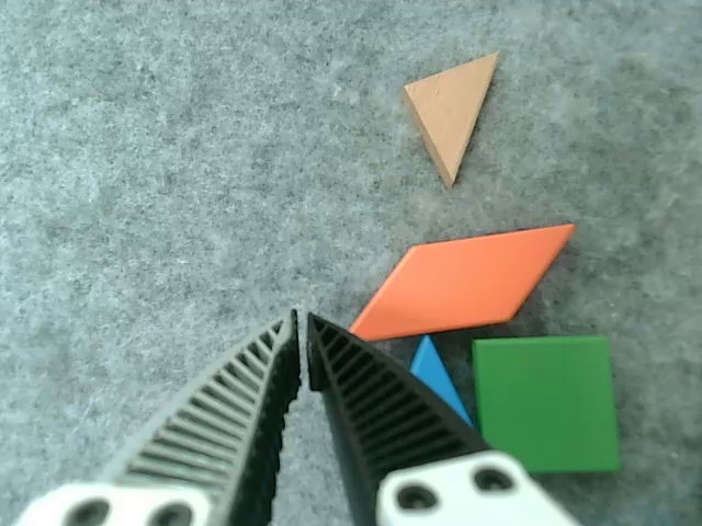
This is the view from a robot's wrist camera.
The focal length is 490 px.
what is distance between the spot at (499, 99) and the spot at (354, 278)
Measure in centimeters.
approximately 7.4 centimeters
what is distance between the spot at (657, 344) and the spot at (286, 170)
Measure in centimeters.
approximately 12.4 centimeters
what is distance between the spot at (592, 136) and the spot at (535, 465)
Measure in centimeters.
approximately 10.0 centimeters
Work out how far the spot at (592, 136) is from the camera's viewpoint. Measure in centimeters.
approximately 15.5 centimeters
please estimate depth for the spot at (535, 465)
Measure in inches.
approximately 5.2 inches
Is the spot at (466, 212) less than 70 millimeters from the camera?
no
